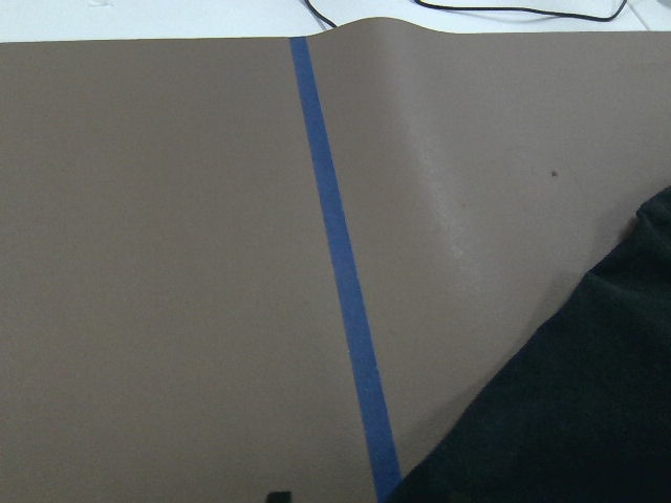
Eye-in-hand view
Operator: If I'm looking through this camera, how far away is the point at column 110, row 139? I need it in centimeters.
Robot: 23.8 cm.
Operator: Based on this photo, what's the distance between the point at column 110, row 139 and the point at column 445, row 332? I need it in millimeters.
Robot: 183 mm.
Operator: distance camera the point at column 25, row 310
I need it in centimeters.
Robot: 19.1 cm.
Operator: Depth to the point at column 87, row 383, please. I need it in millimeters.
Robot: 180 mm.
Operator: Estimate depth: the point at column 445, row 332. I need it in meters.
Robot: 0.204 m.
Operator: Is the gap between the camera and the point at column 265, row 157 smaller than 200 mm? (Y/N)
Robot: N.
